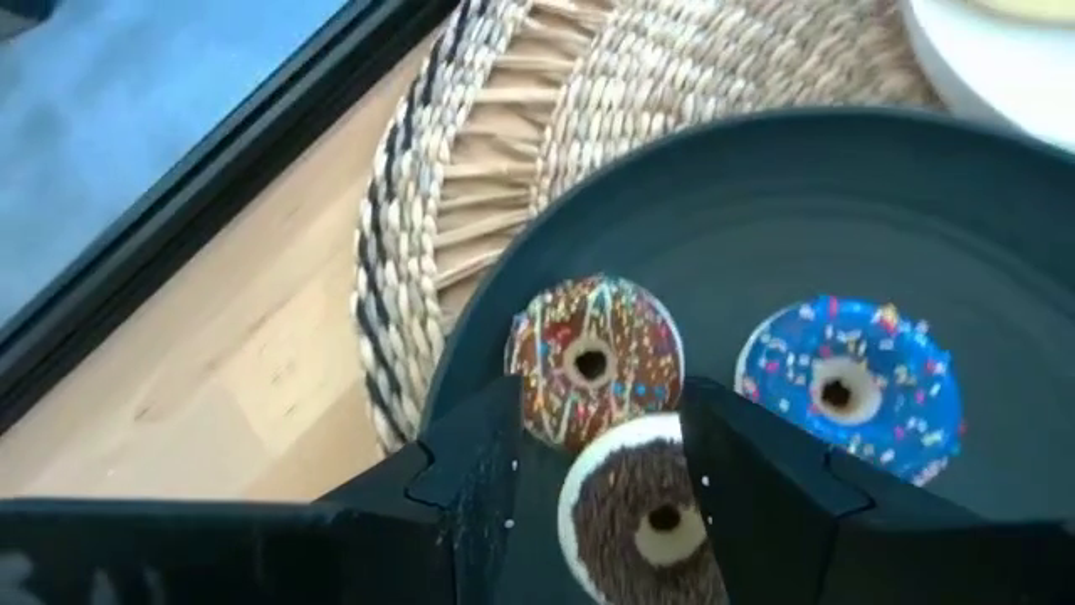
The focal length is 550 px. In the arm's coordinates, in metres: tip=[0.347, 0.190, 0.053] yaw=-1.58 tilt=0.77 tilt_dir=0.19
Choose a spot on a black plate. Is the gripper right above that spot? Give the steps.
Black plate: pixel (1008, 219)
Where the gripper would land: (606, 430)
Error right in the picture ≈ 0.106 m
Error up in the picture ≈ 0.049 m
Picture right, in the arm's axes = (cos(yaw), sin(yaw)) = (cos(-1.58), sin(-1.58)) = (-0.009, -1.000)
Picture up, in the arm's axes = (-sin(yaw), cos(yaw)) = (1.000, -0.009)
Move = error right × picture right + error up × picture up = 0.106 × (-0.009, -1.000) + 0.049 × (1.000, -0.009) = (0.048, -0.106) m
New position = tip + move = (0.347, 0.190) + (0.048, -0.106) = (0.395, 0.084) m
Length of the move = √(0.048² + (-0.106)²) = 0.116 m
Lined up (within 0.02 m)? 0.116 ≥ 0.02, so no
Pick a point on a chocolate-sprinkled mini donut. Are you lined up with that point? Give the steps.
Chocolate-sprinkled mini donut: pixel (592, 357)
Where the gripper would land: (606, 430)
Error right in the picture ≈ -0.002 m
Error up in the picture ≈ 0.020 m
Picture right, in the arm's axes = (cos(yaw), sin(yaw)) = (cos(-1.58), sin(-1.58)) = (-0.009, -1.000)
Picture up, in the arm's axes = (-sin(yaw), cos(yaw)) = (1.000, -0.009)
Move = error right × picture right + error up × picture up = -0.002 × (-0.009, -1.000) + 0.020 × (1.000, -0.009) = (0.020, 0.002) m
New position = tip + move = (0.347, 0.190) + (0.020, 0.002) = (0.367, 0.192) m
Length of the move = √(0.020² + 0.002²) = 0.02010 m
Lined up (within 0.02 m)? 0.02010 ≥ 0.02, so no
